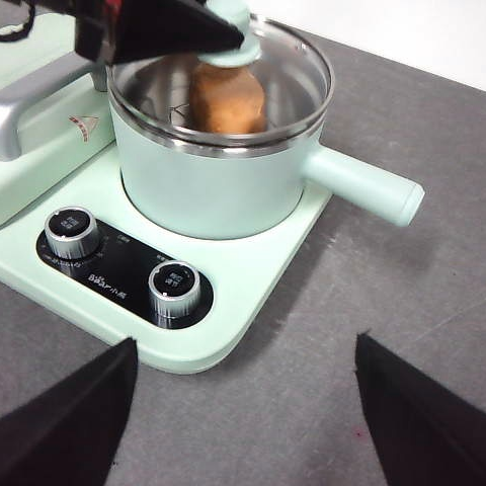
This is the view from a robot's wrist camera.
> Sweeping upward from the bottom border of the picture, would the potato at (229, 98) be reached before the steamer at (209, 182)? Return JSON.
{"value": "no"}
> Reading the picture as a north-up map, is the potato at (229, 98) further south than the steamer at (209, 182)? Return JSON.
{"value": "no"}
